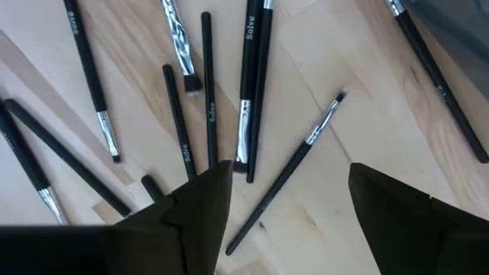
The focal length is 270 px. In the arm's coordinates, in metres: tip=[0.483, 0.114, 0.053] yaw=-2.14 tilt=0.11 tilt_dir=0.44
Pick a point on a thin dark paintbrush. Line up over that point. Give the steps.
Thin dark paintbrush: at (298, 155)
Going straight down, the gripper lands at: (292, 127)
Offset right in the picture ≈ 0.005 m
Offset up in the picture ≈ -0.018 m
Picture right, in the arm's axes = (cos(yaw), sin(yaw)) = (cos(-2.14), sin(-2.14)) = (-0.539, -0.842)
Picture up, in the arm's axes = (-sin(yaw), cos(yaw)) = (0.842, -0.539)
Move = offset right × picture right + offset up × picture up = 0.005 × (-0.539, -0.842) + (-0.018) × (0.842, -0.539) = (-0.018, 0.005) m
Target = tip + move = (0.483, 0.114) + (-0.018, 0.005) = (0.465, 0.119) m
Distance to move = √((-0.018)² + 0.005²) = 0.019 m
Already lined up (within 0.02 m)? 0.019 < 0.02, so yes
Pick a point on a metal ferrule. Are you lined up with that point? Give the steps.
Metal ferrule: at (180, 41)
Going straight down, the gripper lands at: (292, 127)
Offset right in the picture ≈ -0.064 m
Offset up in the picture ≈ 0.050 m
Picture right, in the arm's axes = (cos(yaw), sin(yaw)) = (cos(-2.14), sin(-2.14)) = (-0.539, -0.842)
Picture up, in the arm's axes = (-sin(yaw), cos(yaw)) = (0.842, -0.539)
Move = offset right × picture right + offset up × picture up = -0.064 × (-0.539, -0.842) + 0.050 × (0.842, -0.539) = (0.077, 0.027) m
Target = tip + move = (0.483, 0.114) + (0.077, 0.027) = (0.560, 0.141) m
Distance to move = √(0.077² + 0.027²) = 0.082 m
Lined up (within 0.02 m)? 0.082 ≥ 0.02, so no
